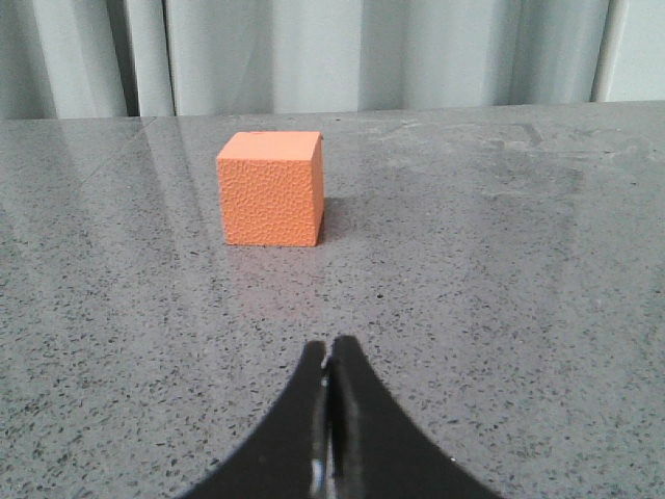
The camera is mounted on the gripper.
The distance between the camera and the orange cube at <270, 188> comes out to 31.4 centimeters.
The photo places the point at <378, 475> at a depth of 6.5 centimeters.
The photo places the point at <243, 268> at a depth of 31.0 centimeters.
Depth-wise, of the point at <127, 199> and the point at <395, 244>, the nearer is the point at <395, 244>.
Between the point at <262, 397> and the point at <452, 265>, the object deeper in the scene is the point at <452, 265>.
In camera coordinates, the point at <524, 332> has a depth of 25.0 centimeters.
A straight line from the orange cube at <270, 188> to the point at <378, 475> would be 25.9 centimeters long.
